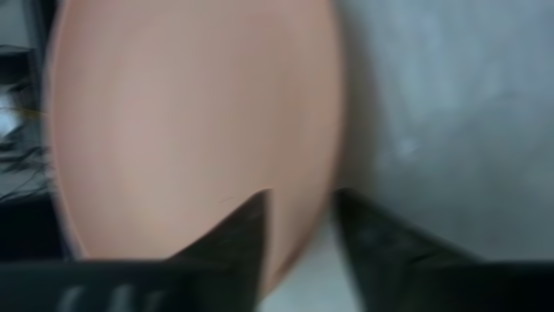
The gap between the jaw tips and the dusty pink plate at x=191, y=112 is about 8 centimeters.
